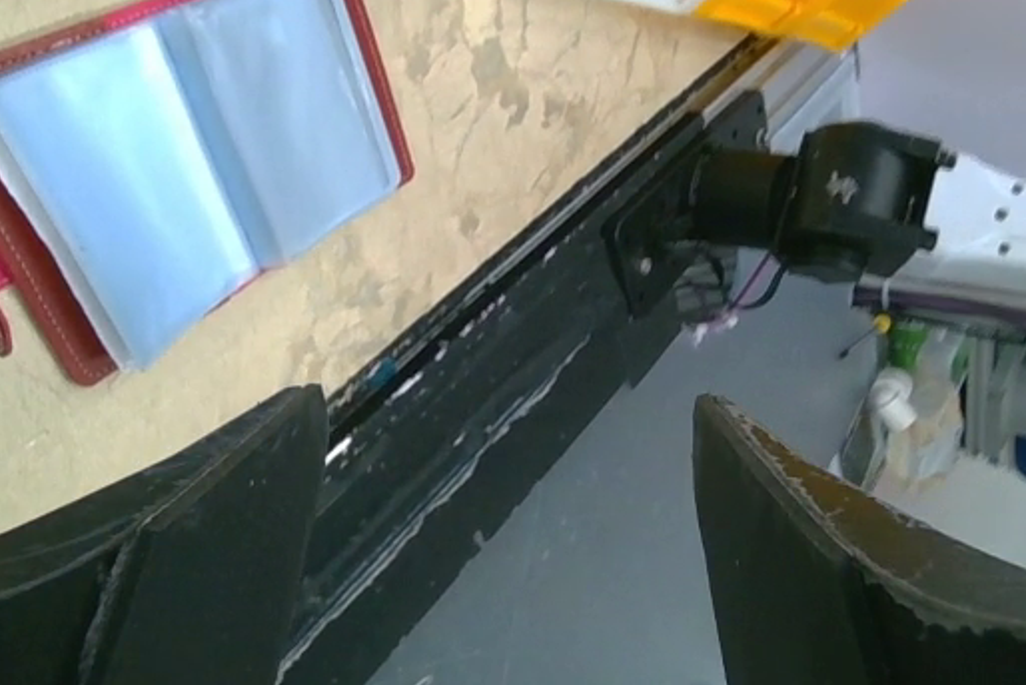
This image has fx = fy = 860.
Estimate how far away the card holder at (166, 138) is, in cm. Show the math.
Actual size: about 10.1 cm
Edges: (111, 13), (213, 307)
Size in pixels = sqrt((213 - 111)^2 + (307 - 13)^2) = 311 px
Distance from the camera = focal length * actual size / size in pixels = 860 * 10.1 / 311 = 27.9 cm
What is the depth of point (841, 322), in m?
0.832
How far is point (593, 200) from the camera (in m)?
0.494
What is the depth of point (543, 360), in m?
0.470
